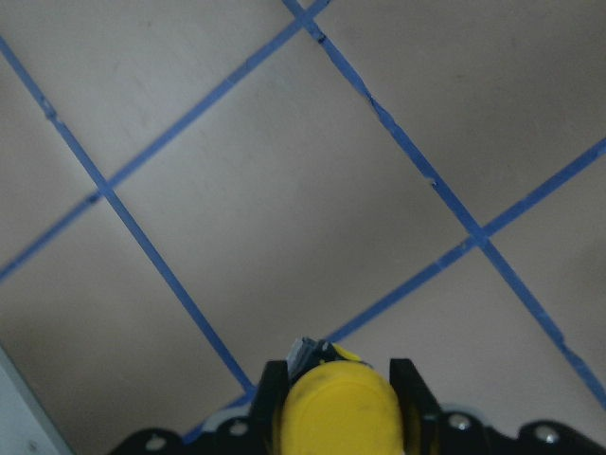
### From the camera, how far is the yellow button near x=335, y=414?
13.1 cm.

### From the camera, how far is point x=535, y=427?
10.8 cm.

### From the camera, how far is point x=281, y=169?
38.9 cm.

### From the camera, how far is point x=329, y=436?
12.9 cm.

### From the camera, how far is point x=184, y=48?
39.9 cm.

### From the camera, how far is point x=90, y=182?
42.2 cm.

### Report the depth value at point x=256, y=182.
39.4 cm.

